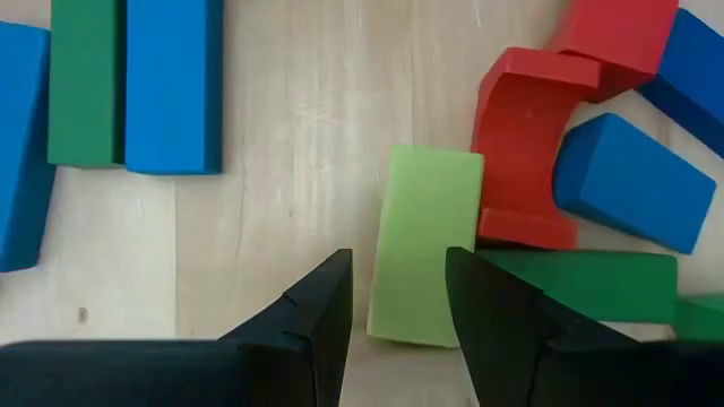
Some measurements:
Prompt: Should the operator aim the camera further left or right to push the orange-red arch-shaped block at pixel (539, 83) out of the frame sooner?
A. right
B. left
Response: B

Prompt: If only the left half of the picture were kept, would the orange-red arch-shaped block at pixel (539, 83) be cropped out?
A. yes
B. no
Response: A

